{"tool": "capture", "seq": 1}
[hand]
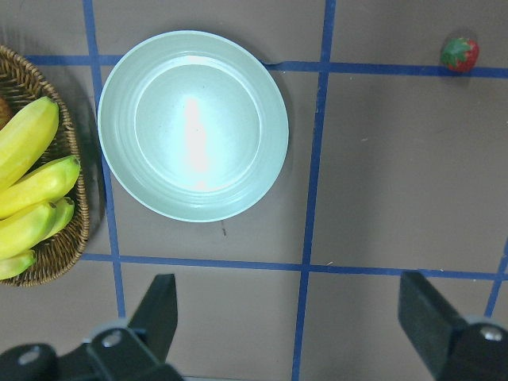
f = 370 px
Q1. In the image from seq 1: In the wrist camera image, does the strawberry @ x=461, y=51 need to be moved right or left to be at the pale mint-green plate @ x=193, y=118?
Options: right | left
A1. left

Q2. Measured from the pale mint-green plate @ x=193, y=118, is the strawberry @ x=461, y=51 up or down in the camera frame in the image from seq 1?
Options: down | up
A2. up

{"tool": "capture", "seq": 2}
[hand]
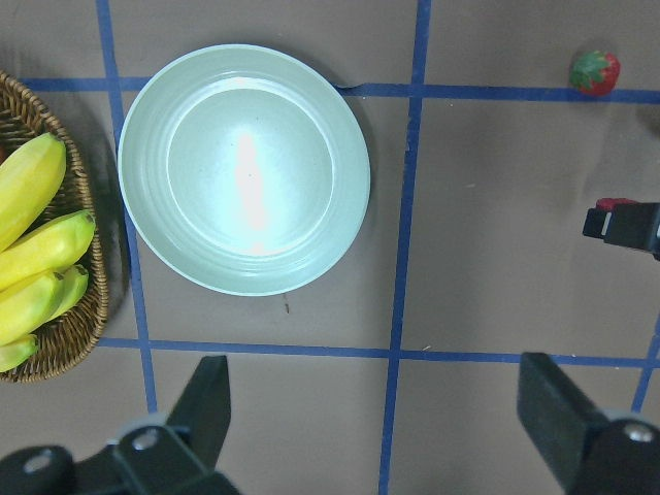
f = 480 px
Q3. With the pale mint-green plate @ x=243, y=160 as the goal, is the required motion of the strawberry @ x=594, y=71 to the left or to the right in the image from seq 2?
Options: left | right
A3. left

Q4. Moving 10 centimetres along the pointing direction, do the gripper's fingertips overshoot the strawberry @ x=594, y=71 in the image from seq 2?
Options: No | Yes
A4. No

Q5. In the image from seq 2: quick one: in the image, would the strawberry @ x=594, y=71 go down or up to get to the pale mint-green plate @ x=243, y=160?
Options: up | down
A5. down

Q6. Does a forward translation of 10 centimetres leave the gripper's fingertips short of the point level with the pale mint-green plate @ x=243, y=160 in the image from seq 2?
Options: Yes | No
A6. Yes

